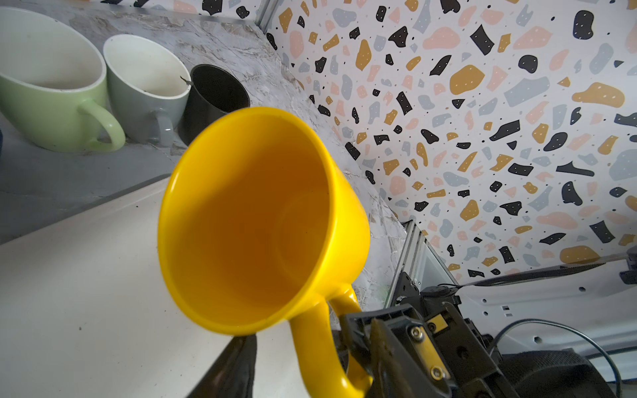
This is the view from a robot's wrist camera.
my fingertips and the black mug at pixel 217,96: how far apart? about 37.1 cm
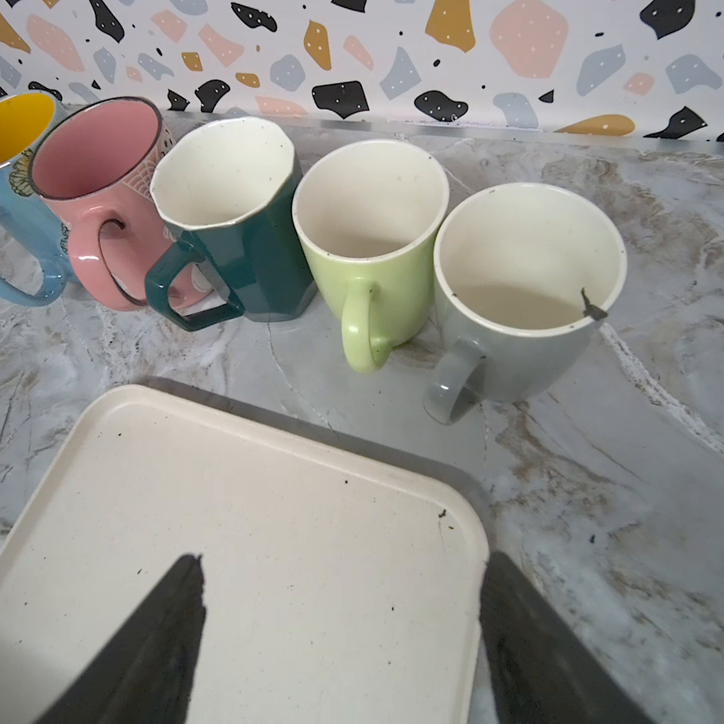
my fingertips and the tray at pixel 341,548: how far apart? about 16.4 cm
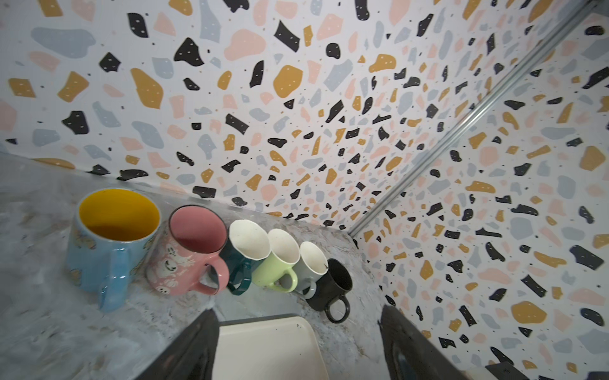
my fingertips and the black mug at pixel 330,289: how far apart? about 42.4 cm
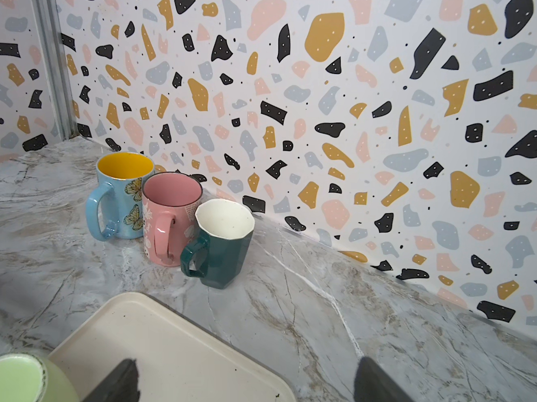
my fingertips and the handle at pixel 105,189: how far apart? about 37.0 cm
